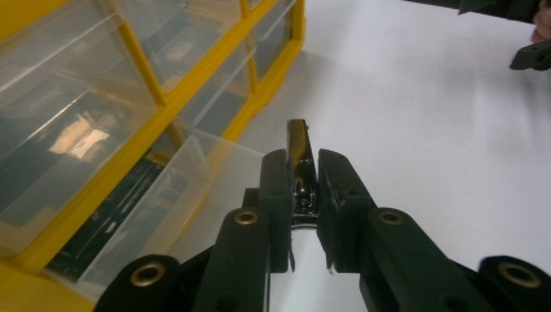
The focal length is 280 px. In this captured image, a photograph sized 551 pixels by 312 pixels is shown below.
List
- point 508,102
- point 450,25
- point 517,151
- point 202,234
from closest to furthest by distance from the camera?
point 202,234
point 517,151
point 508,102
point 450,25

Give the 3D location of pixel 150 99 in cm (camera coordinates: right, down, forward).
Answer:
(-8.3, -3.7, 18.5)

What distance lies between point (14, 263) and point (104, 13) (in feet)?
0.423

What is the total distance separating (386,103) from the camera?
358 millimetres

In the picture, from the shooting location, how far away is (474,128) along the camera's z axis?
13.20 inches

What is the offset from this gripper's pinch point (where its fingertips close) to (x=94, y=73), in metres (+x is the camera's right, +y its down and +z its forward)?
(-0.104, -0.050, 0.032)

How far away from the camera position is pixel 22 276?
13.3cm

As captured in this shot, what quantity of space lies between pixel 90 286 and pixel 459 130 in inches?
15.06

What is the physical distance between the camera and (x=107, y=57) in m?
0.149

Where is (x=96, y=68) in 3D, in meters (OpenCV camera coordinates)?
(-0.093, -0.046, 0.146)

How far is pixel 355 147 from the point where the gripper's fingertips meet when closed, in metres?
0.222

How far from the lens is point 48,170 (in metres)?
0.140

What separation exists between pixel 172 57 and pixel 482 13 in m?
0.530

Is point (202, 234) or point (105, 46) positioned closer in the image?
point (105, 46)

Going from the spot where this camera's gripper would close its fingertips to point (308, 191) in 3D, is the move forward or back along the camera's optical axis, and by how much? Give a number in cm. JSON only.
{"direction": "back", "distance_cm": 2.2}

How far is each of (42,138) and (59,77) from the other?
30 mm

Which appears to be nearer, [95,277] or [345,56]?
[95,277]

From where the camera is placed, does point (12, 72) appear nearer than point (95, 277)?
Yes

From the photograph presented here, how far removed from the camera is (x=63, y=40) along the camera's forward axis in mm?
126

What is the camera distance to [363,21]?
1.499 feet

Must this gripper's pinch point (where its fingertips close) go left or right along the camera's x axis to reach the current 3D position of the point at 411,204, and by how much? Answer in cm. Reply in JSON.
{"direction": "right", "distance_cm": 12.6}

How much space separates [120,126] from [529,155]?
0.406 metres

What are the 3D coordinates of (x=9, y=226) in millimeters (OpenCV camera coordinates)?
(-124, 33, 131)

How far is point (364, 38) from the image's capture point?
43.2cm

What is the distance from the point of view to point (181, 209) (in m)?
0.243

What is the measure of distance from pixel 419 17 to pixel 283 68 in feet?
0.890

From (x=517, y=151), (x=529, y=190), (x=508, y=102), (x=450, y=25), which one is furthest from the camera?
(x=450, y=25)
